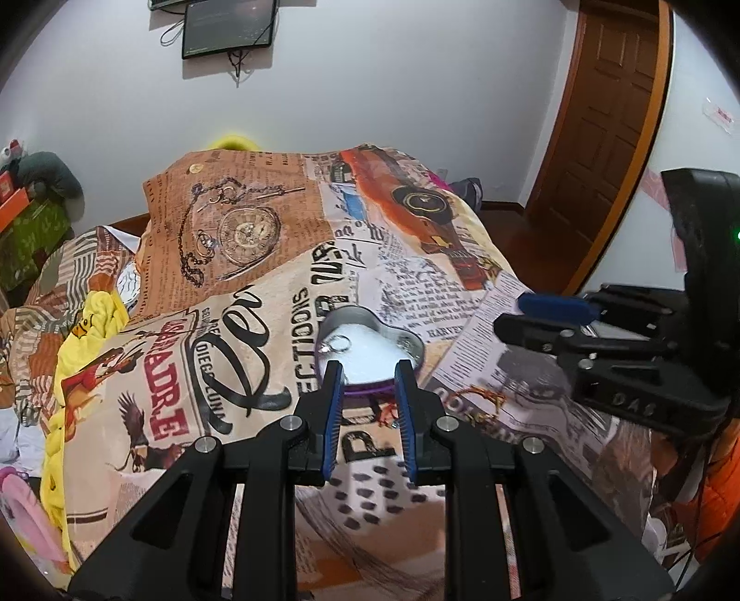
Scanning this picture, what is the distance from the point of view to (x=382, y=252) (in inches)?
17.56

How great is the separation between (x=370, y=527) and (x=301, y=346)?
17.8 centimetres

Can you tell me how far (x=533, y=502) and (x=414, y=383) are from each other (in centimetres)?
6.3

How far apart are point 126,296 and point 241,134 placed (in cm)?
100.2

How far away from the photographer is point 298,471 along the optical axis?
0.213 ft

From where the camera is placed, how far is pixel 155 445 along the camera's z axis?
169 mm

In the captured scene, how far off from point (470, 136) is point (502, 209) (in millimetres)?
750

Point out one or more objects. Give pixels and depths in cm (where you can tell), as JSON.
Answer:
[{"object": "purple heart-shaped tin", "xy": [419, 347], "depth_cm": 25.6}, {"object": "wooden door", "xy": [600, 138]}, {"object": "newspaper-print spread", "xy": [241, 352], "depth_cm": 26.9}]

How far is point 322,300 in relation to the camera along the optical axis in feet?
1.017

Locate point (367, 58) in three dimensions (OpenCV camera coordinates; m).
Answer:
(-0.015, -1.137, 0.988)

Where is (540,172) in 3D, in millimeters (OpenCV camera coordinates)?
(1277, -946, 1706)

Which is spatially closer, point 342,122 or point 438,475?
point 438,475

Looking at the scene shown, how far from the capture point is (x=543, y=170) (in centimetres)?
167.1

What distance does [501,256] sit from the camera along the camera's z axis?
0.647m

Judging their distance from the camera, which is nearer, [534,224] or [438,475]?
[438,475]

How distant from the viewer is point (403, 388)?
99mm

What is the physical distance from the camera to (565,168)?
1.478m

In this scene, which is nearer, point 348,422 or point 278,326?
point 348,422
